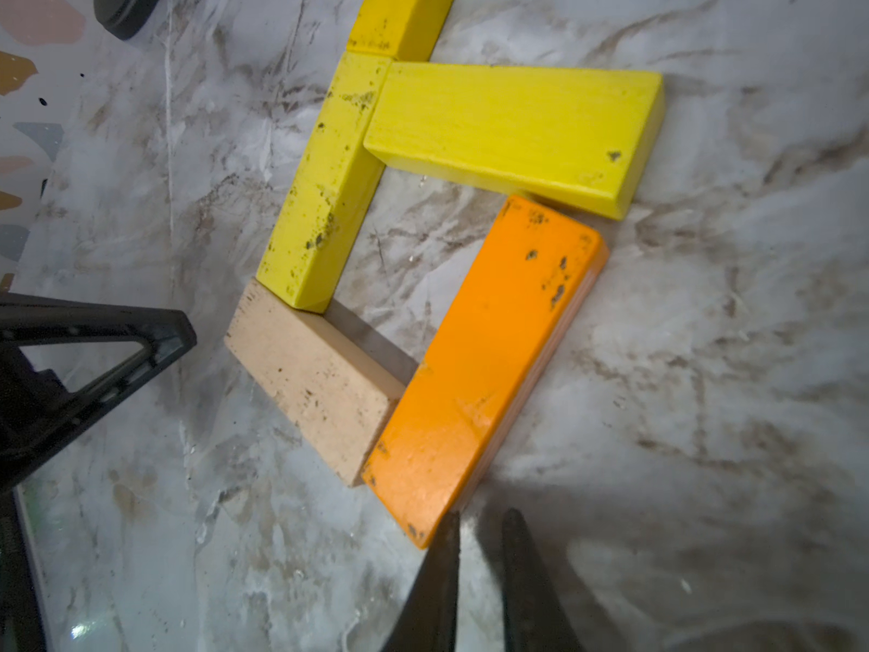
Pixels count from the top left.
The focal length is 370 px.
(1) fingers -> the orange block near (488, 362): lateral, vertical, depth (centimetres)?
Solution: 0 cm right, 4 cm up, 2 cm forward
